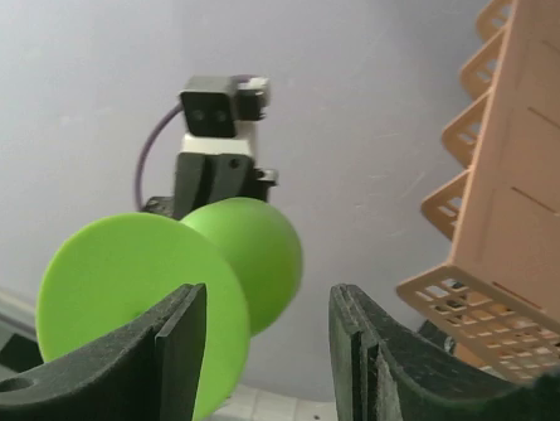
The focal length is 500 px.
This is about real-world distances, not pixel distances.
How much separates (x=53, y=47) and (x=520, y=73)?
70.7cm

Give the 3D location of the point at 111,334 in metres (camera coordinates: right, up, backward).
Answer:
(-0.033, -0.025, -0.098)

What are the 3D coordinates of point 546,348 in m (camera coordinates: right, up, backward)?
(0.208, -0.107, -0.373)

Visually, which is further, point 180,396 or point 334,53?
point 334,53

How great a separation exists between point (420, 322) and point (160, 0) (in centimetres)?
71.5

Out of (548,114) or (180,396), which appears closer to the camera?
(180,396)

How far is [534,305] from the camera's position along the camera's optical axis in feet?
1.070

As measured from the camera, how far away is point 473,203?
0.339 m

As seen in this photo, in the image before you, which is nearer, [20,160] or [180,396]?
[180,396]

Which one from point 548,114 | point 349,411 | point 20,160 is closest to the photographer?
point 349,411

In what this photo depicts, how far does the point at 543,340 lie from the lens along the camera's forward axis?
0.363m

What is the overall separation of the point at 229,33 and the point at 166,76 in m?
0.123

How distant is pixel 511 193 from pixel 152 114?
0.629 meters

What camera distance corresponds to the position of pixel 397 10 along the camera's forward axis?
2.537 feet

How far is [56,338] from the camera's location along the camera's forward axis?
0.163 m

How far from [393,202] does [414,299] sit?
0.494 metres

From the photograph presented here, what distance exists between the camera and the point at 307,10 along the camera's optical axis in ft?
2.555

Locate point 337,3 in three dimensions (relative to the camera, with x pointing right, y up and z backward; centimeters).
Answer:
(8.9, 31.8, -77.4)

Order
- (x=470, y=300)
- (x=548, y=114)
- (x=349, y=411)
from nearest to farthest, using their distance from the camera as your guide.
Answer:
1. (x=349, y=411)
2. (x=470, y=300)
3. (x=548, y=114)

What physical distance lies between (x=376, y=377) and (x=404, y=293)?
0.309 m

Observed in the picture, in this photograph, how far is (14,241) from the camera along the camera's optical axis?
0.911 meters

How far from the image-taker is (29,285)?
3.072ft

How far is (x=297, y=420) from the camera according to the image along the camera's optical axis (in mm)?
629
